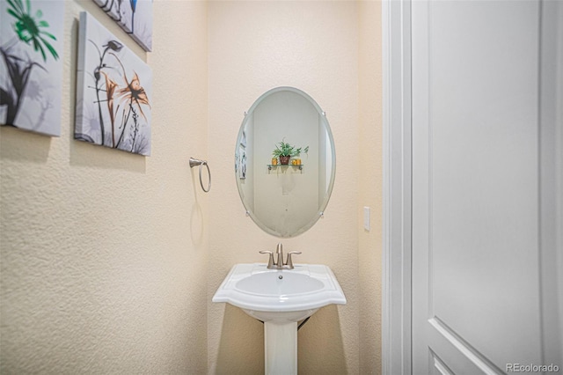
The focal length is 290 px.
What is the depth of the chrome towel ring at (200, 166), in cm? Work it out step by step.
Opposite edges: (190, 157), (208, 192)
True span ≈ 19.3 cm
Apparent span = sqrt((208 - 190)^2 + (192 - 157)^2) = 39 px
Distance from the camera = focal length * true span / apparent span = 290 * 19.3 / 39 = 143.5 cm
